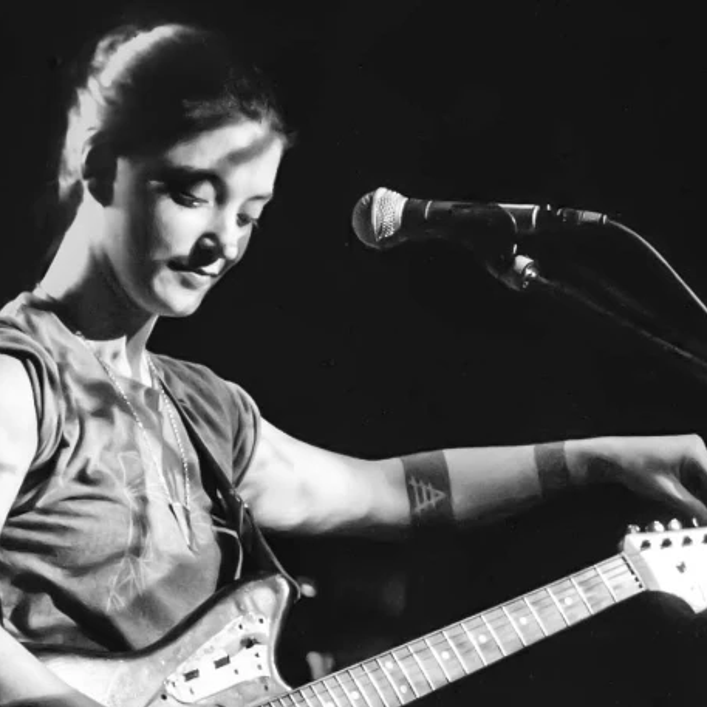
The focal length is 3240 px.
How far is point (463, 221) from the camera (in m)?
2.79
